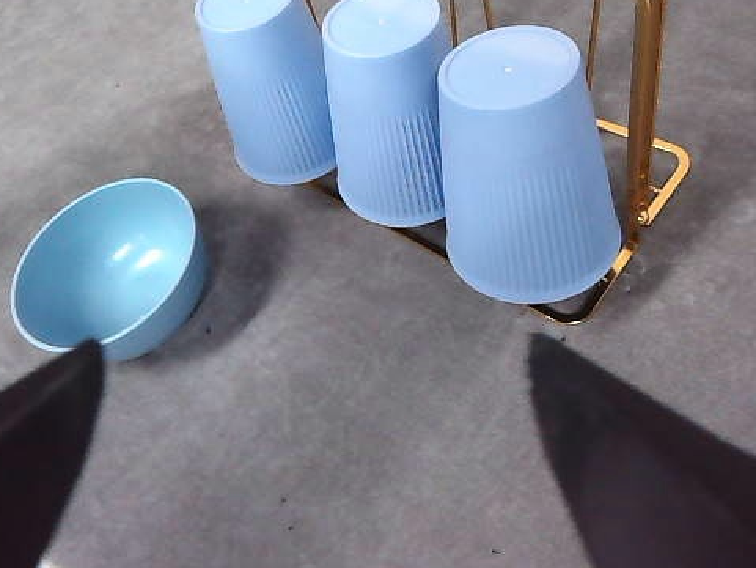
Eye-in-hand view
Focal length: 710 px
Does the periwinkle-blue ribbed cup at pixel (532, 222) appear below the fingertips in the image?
no
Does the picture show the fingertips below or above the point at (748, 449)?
above
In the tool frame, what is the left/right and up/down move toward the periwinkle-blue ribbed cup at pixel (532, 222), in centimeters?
9.1 to the right, 4.9 down
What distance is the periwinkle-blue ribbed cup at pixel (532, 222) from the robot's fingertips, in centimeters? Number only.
19.9
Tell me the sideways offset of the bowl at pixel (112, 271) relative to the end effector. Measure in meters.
0.136 to the left
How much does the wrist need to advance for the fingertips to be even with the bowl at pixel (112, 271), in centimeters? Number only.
31.6
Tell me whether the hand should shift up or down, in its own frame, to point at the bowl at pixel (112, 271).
down
